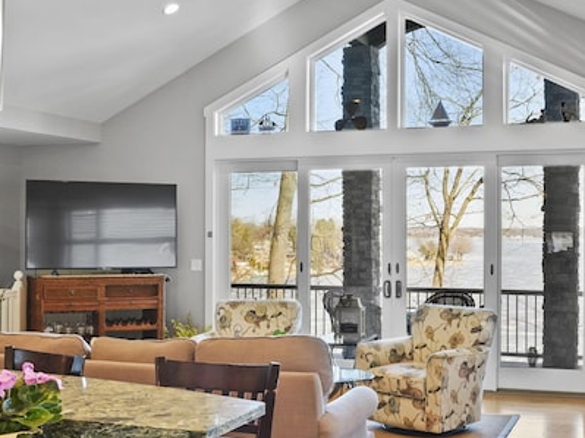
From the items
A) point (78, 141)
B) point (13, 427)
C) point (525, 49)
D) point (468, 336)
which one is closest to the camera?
point (13, 427)

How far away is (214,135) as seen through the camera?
904 cm

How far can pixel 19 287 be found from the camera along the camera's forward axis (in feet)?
27.7

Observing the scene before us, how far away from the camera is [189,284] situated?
9126 mm

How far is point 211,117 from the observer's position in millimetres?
9078

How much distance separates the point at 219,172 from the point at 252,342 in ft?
16.5

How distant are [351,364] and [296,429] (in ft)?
14.6

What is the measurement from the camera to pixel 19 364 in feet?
10.8

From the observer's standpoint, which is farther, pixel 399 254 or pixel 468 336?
pixel 399 254

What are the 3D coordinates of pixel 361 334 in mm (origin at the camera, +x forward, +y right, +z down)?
(8570, 660, 1107)

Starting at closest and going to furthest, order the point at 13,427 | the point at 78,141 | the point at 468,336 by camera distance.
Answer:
the point at 13,427 → the point at 468,336 → the point at 78,141

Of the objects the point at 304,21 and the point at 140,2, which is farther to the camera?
the point at 304,21

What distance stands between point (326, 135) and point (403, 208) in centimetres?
104

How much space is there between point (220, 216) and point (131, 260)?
0.98 metres

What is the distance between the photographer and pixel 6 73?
7577 millimetres

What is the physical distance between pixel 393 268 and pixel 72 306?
305 cm

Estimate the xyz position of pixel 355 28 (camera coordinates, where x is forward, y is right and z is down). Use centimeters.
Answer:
(862, 61, -185)

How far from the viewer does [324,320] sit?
28.7 ft

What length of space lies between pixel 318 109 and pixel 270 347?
487 cm

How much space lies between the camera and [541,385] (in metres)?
7.93

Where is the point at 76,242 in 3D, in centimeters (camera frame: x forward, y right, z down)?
(870, -206, 22)

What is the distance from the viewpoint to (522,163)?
7.99 meters

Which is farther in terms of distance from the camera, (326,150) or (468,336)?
(326,150)
